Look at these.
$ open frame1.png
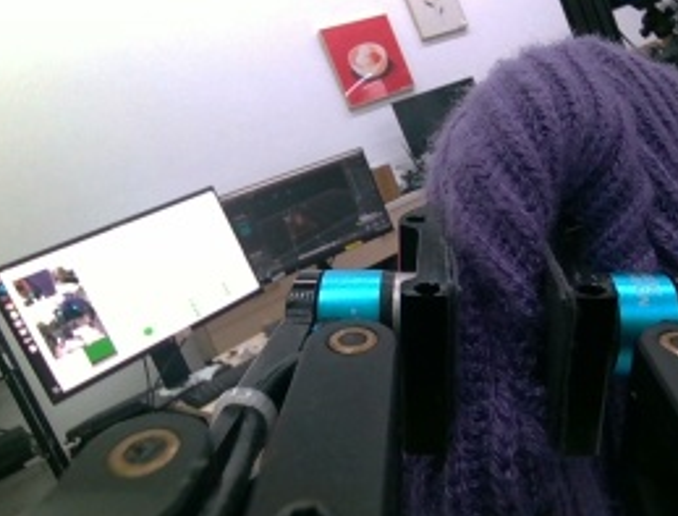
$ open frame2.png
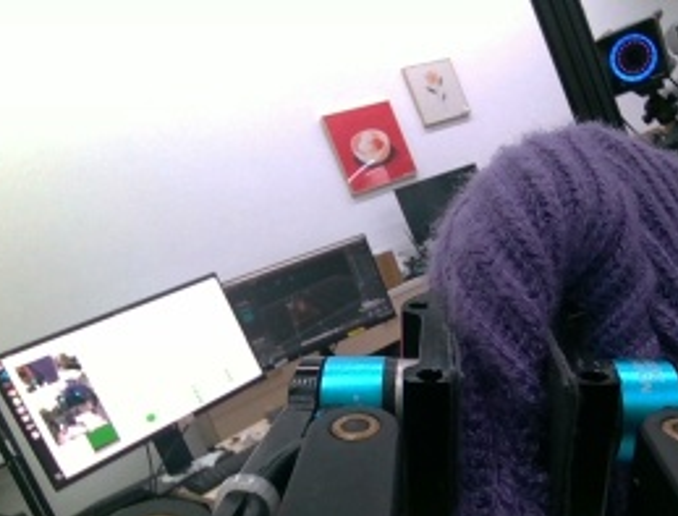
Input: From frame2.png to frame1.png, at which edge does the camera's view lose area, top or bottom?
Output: Top.
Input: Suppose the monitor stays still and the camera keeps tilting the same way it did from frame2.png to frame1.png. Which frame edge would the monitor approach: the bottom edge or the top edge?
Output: The top edge.
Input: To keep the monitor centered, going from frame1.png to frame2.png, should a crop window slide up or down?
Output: Down.
